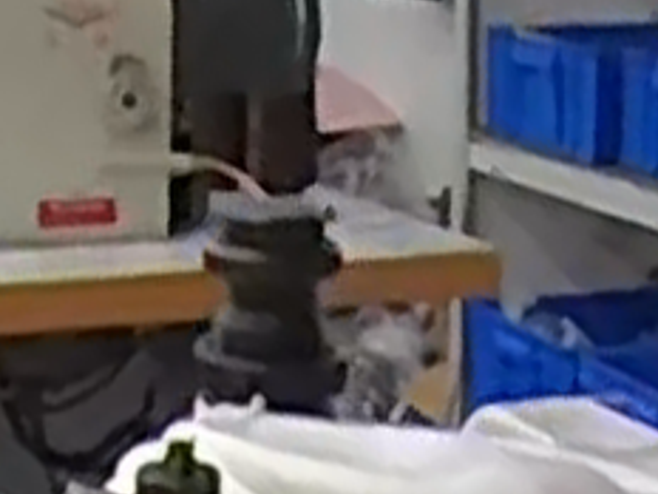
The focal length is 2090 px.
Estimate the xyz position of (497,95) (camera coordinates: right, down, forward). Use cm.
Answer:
(23.4, -21.1, 289.3)

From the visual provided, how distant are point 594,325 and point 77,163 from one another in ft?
5.074

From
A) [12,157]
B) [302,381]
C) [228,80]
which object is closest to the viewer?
[302,381]

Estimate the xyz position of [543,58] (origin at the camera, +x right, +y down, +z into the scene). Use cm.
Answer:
(28.0, -24.7, 272.5)

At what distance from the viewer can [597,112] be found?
264.9cm

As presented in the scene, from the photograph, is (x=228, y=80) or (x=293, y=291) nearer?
(x=293, y=291)

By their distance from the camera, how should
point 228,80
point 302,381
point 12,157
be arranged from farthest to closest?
point 228,80, point 12,157, point 302,381

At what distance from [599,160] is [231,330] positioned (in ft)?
8.053

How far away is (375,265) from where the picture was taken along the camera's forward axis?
1617 millimetres

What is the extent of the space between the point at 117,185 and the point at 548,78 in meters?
1.286

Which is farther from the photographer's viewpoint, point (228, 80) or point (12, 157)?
point (228, 80)

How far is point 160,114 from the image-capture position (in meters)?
1.525

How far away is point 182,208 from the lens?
1.595 m

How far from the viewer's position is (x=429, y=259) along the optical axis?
1573mm

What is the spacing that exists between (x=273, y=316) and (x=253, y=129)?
1412 millimetres

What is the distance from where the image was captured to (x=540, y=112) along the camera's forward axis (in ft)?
9.123

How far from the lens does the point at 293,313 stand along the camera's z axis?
0.268 m

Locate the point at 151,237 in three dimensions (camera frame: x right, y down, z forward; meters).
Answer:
(-0.128, -0.008, 1.536)

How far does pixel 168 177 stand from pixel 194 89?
0.140 m

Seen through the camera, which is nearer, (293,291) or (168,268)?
(293,291)

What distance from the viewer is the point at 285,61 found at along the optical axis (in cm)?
160.1

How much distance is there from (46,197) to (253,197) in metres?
0.207

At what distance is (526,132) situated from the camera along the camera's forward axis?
9.282 ft
